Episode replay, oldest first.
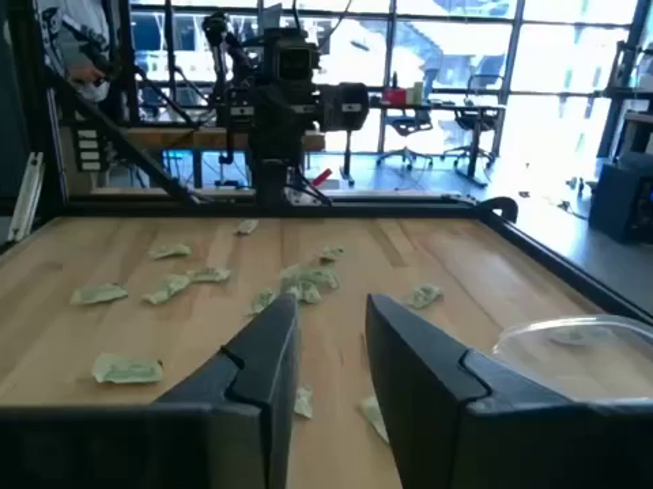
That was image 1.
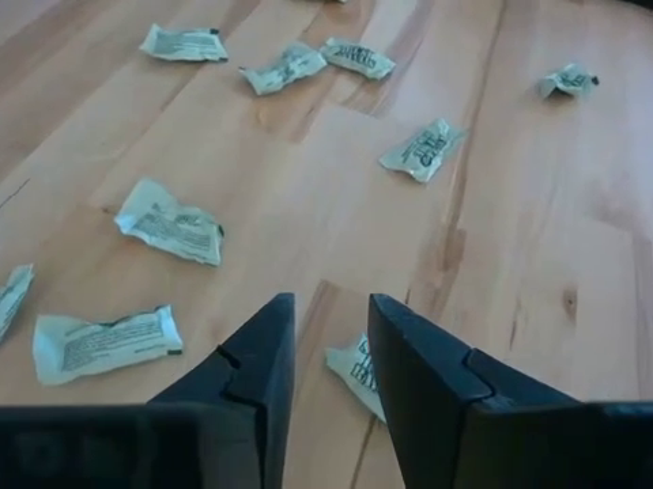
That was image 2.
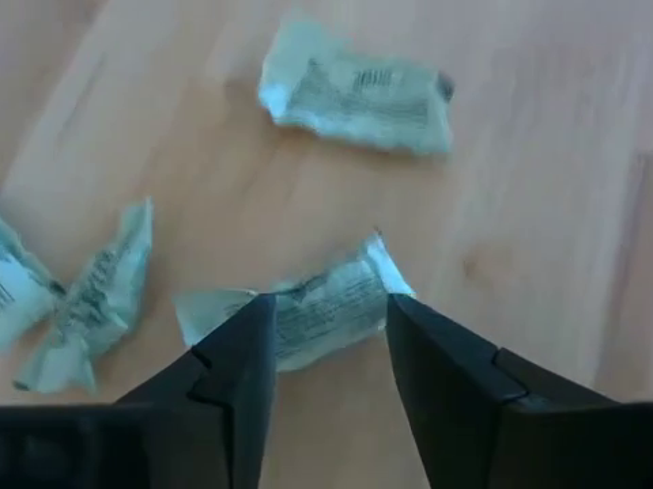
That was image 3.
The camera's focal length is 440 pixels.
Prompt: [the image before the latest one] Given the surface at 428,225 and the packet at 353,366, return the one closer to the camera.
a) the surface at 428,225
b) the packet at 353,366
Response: b) the packet at 353,366

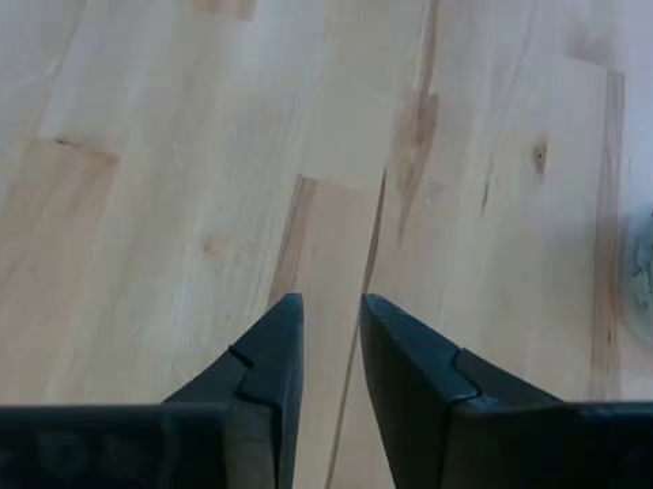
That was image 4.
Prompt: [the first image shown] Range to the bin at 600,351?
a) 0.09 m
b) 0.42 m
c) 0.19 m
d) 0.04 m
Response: b) 0.42 m

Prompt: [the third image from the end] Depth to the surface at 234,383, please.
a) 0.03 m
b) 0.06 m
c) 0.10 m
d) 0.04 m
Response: b) 0.06 m

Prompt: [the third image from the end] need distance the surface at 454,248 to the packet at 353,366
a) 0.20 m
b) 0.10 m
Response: b) 0.10 m

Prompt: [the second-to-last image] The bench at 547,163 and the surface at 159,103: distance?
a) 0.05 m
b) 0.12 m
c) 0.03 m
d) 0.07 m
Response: b) 0.12 m

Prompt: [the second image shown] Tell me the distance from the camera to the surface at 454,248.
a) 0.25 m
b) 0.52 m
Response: a) 0.25 m

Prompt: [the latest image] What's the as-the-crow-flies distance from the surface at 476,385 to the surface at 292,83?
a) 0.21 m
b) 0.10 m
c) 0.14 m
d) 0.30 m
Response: a) 0.21 m

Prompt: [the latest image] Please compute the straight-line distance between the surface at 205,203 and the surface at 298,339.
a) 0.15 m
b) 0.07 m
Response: a) 0.15 m

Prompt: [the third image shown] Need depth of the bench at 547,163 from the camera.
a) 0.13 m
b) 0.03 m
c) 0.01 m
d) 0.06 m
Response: a) 0.13 m

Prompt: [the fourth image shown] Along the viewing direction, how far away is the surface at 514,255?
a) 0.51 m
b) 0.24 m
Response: b) 0.24 m

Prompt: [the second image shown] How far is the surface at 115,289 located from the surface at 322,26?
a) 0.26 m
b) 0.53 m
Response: a) 0.26 m

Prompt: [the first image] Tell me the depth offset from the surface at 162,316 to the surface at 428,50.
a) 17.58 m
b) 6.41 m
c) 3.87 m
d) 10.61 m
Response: c) 3.87 m

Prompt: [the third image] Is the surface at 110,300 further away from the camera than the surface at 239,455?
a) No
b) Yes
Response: b) Yes

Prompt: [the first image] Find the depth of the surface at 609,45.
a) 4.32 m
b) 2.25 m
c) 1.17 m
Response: a) 4.32 m

